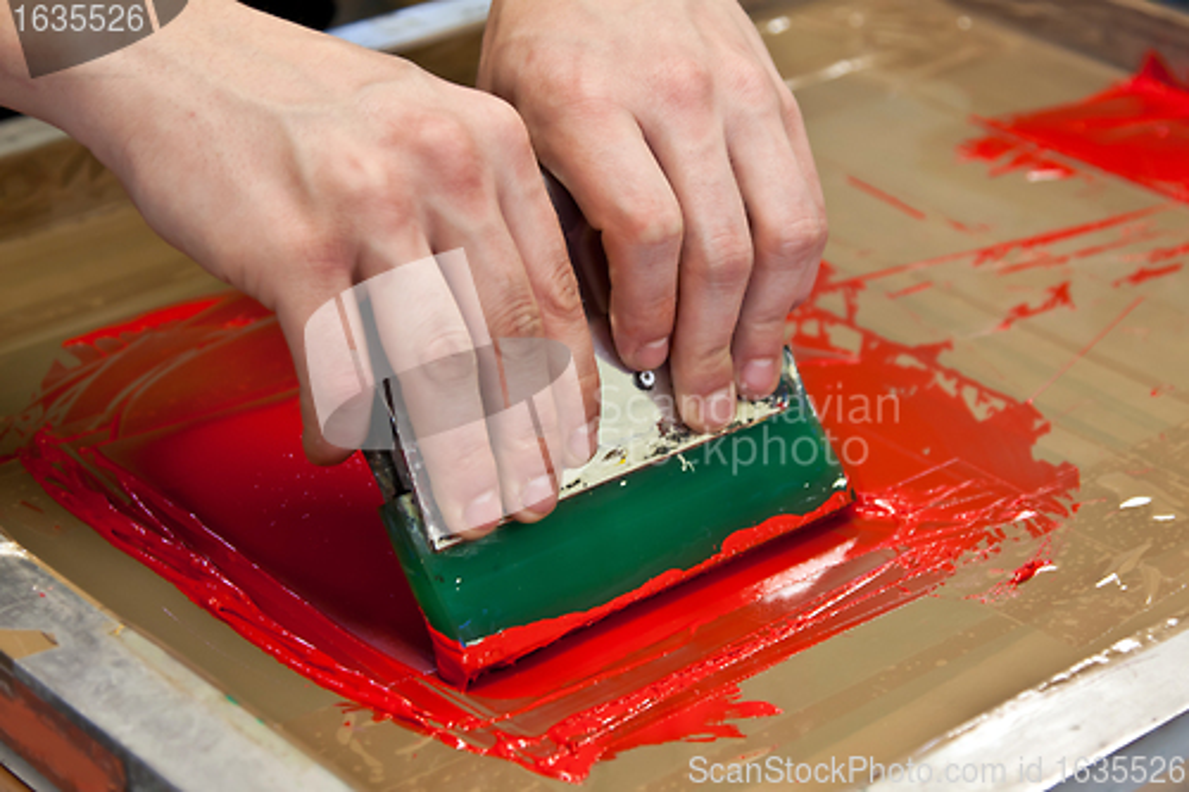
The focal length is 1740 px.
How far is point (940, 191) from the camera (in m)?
0.733
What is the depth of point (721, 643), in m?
0.504
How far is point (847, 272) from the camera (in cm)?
68.0
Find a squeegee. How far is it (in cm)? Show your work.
Pixel: (609, 507)
Edges: (419, 598), (814, 412)
Apparent span = sqrt((814 - 419)^2 + (598 - 412)^2) = 437 px
Actual span ≈ 13.0 cm
Distance = focal length * actual span / apparent span = 1740 * 13.0 / 437 = 51.8 cm
